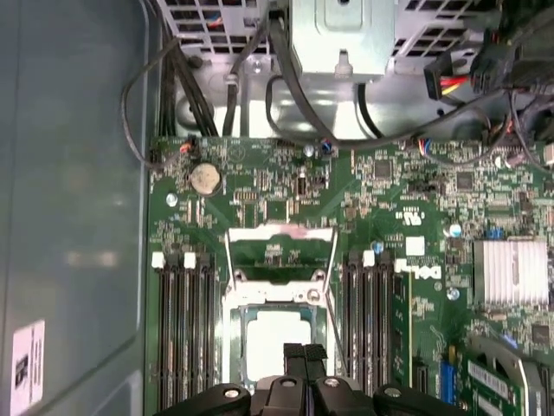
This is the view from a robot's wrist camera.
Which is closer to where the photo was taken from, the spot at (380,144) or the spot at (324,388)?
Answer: The spot at (324,388) is closer.
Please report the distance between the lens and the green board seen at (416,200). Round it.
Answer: About 0.24 metres.
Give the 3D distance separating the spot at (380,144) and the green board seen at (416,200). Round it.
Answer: Best guess: 0.05 metres.
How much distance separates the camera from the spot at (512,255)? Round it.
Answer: Somewhere near 0.23 metres.
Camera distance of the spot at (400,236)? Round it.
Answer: The depth is 0.24 metres.
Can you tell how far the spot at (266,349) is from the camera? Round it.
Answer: It's 0.22 metres away.
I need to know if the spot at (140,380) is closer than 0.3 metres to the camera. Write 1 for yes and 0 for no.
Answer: 1
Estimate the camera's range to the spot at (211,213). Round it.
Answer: Roughly 0.24 metres.
